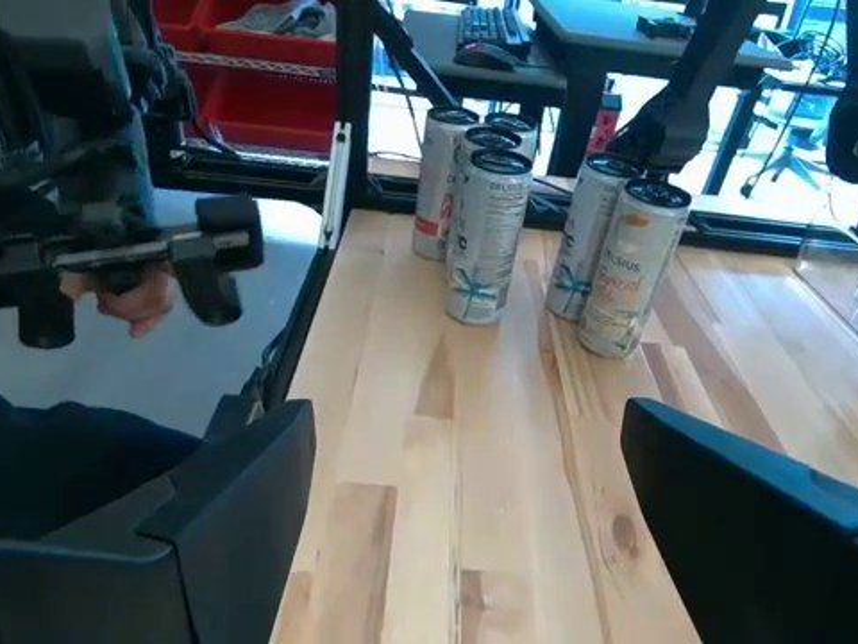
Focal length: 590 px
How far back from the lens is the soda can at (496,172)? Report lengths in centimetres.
Around 47.4 cm.
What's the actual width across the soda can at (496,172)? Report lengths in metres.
Around 0.057 m.
